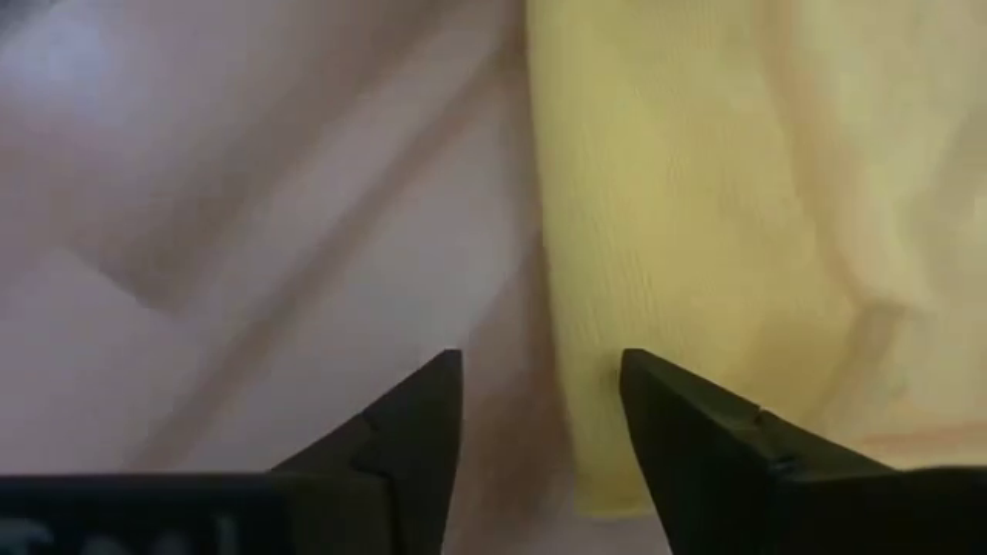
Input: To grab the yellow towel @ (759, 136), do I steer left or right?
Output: right
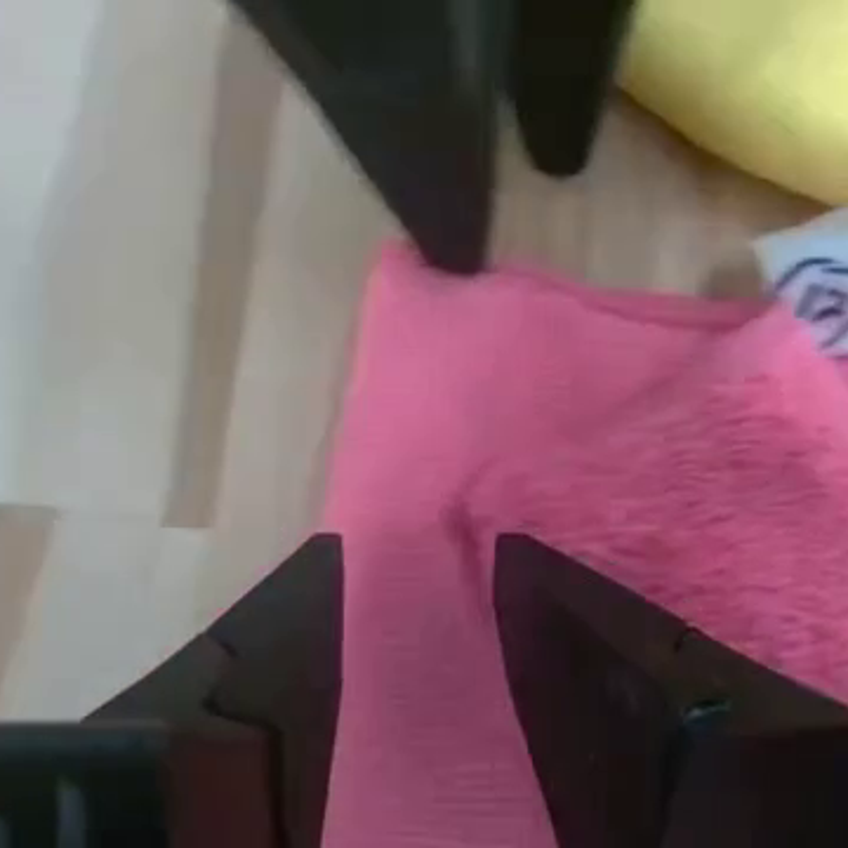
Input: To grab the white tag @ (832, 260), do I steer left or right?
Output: right
